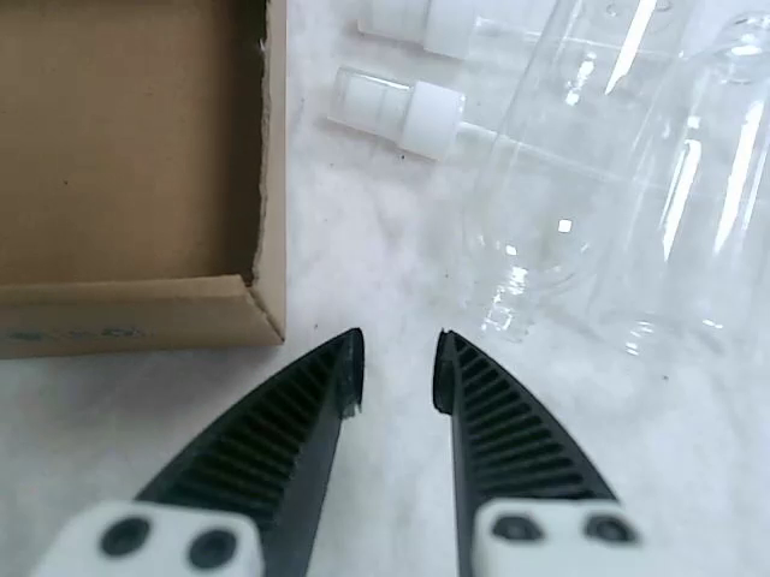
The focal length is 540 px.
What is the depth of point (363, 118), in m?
0.183
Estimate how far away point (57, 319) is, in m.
0.114
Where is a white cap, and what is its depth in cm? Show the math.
Position in the image: (439, 24)
Edges: (360, 29), (473, 29)
Apparent size = 473 − 360 = 113 px
Real size ≈ 4.2 cm
Distance = focal length × real size / apparent size = 540 × 4.2 / 113 = 20.1 cm
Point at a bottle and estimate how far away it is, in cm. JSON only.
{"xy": [677, 293], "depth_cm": 17.8}
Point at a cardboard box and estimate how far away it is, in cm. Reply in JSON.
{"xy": [142, 117], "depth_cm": 18.7}
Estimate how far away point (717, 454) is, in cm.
16.2
